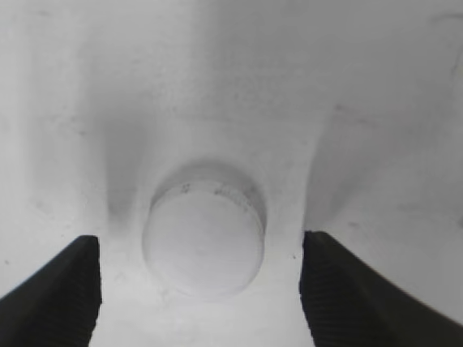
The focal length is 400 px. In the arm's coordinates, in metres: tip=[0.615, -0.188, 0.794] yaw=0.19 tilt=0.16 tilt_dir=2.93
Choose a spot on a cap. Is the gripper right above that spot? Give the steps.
Cap: pixel (203, 237)
Spot straight below the gripper: (204, 251)
Gap right in the image ≈ 0.000 m
Gap up in the image ≈ 0.005 m
Image right, in the arm's axes = (cos(yaw), sin(yaw)) = (cos(0.19), sin(0.19)) = (0.982, 0.189)
Image up, in the arm's axes = (-sin(yaw), cos(yaw)) = (-0.189, 0.982)
Move = gap right * image right + gap up * image up = 0.000 * (0.982, 0.189) + 0.005 * (-0.189, 0.982) = (-0.001, 0.005) m
New position = tip + move = (0.615, -0.188) + (-0.001, 0.005) = (0.614, -0.183) m
Length of the move = sqrt((-0.001)^2 + 0.005^2) = 0.005 m
Lined up (within 0.02 m)? 0.005 < 0.02, so yes
